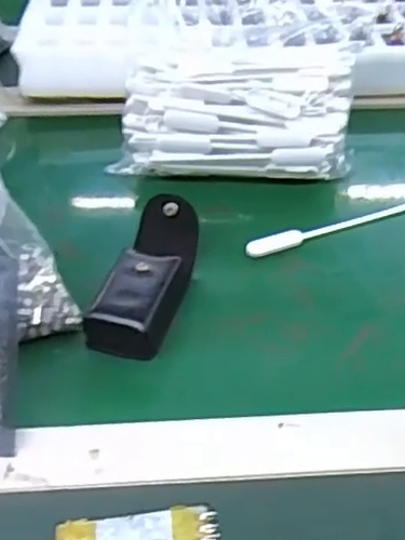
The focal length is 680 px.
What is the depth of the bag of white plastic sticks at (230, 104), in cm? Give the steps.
Opposite edges: (124, 106), (350, 112)
True span ≈ 19.3 cm
Span in pixels = sqrt((350 - 124)^2 + (112 - 106)^2) = 226 px
Depth = focal length * true span / span in pixels = 680 * 19.3 / 226 = 58.1 cm
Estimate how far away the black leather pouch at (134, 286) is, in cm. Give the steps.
Opposite edges: (189, 202), (107, 353)
True span ≈ 12.2 cm
Span in pixels = sqrt((189 - 107)^2 + (353 - 202)^2) = 172 px
Depth = focal length * true span / span in pixels = 680 * 12.2 / 172 = 48.2 cm
